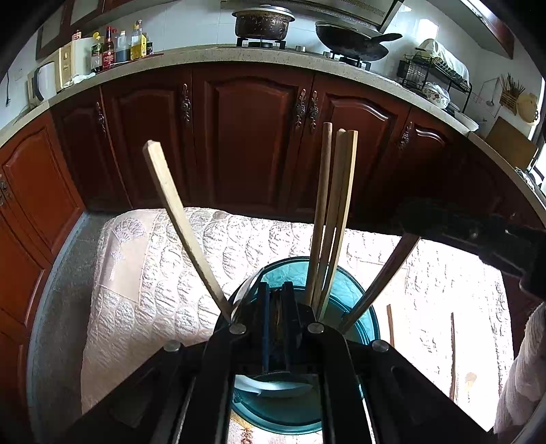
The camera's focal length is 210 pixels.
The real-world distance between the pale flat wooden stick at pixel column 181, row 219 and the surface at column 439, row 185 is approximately 119 cm.
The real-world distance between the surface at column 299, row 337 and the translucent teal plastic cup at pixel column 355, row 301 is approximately 8 cm.
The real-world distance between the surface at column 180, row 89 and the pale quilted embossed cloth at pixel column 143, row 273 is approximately 63 cm.
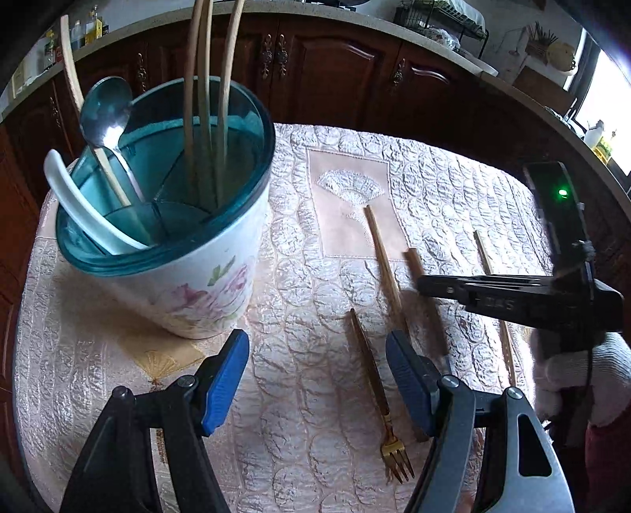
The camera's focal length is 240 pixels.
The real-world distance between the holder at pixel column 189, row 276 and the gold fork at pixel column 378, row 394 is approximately 15 cm.
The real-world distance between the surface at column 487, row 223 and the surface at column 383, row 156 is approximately 19 cm.
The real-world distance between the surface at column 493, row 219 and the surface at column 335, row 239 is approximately 28 cm.
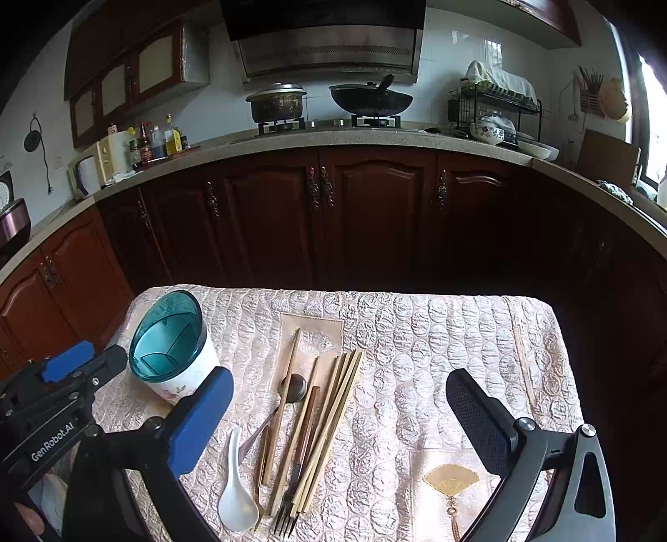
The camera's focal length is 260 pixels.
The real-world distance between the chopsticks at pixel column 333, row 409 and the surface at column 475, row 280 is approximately 94 cm.
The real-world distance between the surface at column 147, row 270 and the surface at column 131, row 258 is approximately 12 cm.
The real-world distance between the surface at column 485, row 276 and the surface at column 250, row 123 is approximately 142 cm.
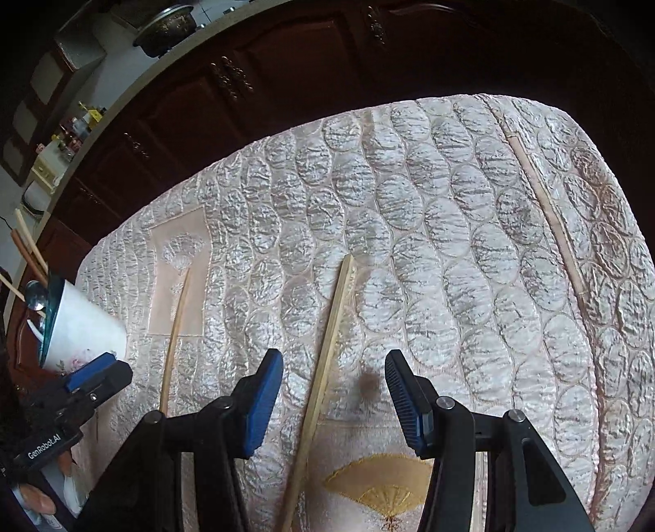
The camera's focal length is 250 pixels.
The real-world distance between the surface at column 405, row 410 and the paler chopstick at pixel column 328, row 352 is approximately 7 cm.
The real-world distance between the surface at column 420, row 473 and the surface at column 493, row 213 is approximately 17 cm.
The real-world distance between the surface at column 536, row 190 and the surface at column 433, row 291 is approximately 11 cm.
